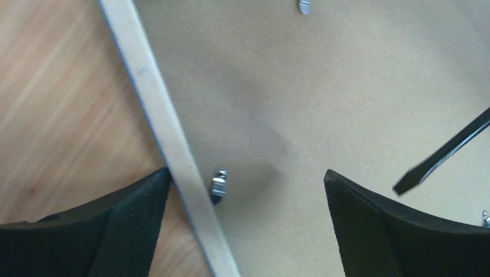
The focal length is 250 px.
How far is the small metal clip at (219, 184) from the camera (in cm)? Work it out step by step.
Actual size ≈ 2.3 cm
Endpoints: (216, 204), (222, 168)
Apparent size = √((222 - 216)² + (204 - 168)²) = 36 px
Distance = focal length · actual size / apparent size = 250 · 2.3 / 36 = 16.0 cm
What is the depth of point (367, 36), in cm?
21.1
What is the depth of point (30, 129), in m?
0.128
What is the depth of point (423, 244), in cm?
6.4
